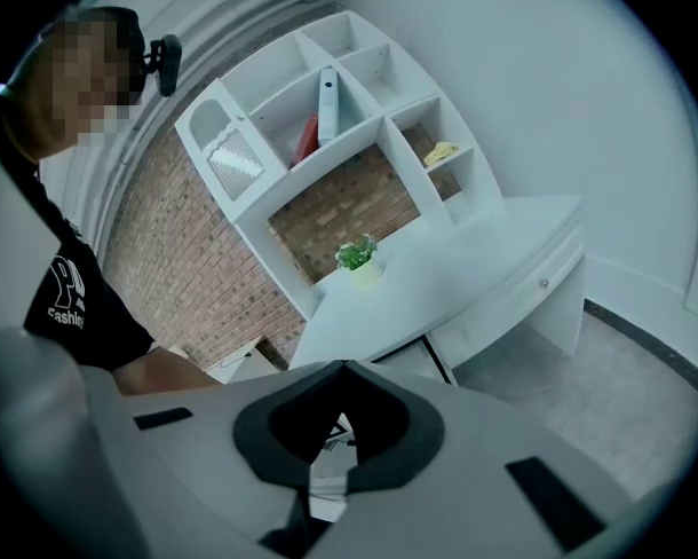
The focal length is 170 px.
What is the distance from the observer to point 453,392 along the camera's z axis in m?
0.059

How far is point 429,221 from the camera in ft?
2.437

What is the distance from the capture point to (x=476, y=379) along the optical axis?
0.746 m

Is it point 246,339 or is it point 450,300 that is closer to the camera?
point 450,300

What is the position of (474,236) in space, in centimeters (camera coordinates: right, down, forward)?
(39.8, -13.5, 47.2)

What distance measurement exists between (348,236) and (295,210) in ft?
1.041

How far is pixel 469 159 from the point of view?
55.2 centimetres

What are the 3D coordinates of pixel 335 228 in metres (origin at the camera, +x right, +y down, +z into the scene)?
(-0.070, -0.272, 0.897)

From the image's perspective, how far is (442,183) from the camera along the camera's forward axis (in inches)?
31.74

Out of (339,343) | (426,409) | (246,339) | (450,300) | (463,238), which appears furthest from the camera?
(246,339)

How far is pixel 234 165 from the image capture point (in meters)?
0.514

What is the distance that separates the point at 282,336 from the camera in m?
1.117

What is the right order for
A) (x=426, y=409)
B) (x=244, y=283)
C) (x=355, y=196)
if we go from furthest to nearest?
1. (x=244, y=283)
2. (x=355, y=196)
3. (x=426, y=409)

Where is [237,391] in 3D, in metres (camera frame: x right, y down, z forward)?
(-0.049, 0.049, 0.060)

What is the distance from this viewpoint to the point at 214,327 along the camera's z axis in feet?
3.642

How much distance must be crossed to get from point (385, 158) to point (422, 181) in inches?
13.33

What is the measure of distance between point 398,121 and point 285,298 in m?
1.082

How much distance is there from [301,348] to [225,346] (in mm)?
1082

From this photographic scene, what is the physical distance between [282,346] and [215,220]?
94.9cm

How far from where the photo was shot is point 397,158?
2.064 feet

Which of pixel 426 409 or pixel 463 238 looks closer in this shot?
pixel 426 409

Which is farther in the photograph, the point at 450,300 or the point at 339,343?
the point at 339,343

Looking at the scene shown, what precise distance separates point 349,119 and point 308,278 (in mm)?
865
